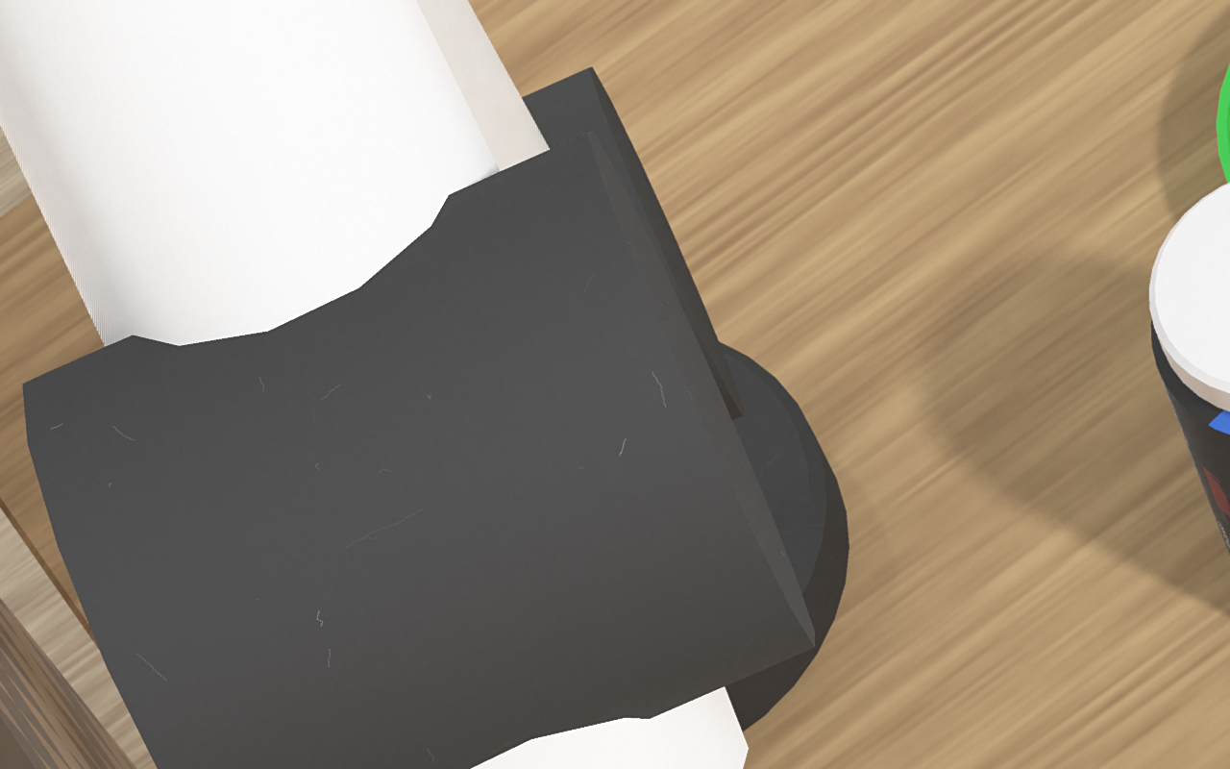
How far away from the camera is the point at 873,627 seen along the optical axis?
1.525 metres

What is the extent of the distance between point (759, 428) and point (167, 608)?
615 mm

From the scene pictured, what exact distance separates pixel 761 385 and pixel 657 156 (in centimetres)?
12.5

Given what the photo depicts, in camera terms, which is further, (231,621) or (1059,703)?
(1059,703)

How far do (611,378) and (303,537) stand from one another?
62 mm

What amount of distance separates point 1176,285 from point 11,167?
57.45 inches

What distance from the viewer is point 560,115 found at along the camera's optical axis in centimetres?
140.1

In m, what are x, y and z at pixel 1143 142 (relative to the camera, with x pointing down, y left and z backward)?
(-0.074, -0.161, -1.585)

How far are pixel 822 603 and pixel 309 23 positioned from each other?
0.582 metres

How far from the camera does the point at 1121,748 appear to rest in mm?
1481

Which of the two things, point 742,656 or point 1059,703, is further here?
point 1059,703

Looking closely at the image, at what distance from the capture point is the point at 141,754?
100.14 inches

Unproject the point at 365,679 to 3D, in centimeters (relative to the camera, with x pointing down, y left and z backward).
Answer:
(5.3, 4.5, -93.1)

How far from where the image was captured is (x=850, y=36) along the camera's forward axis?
1.638m

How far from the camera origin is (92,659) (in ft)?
8.466

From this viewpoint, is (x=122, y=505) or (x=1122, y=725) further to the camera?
(x=1122, y=725)

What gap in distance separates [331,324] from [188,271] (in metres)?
0.031

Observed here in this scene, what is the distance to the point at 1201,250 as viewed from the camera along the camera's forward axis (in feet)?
4.534

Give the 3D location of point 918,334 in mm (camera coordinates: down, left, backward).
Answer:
(-15, -92, -1573)

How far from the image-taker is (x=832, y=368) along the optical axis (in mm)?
1576

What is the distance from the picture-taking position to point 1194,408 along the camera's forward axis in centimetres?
138.0
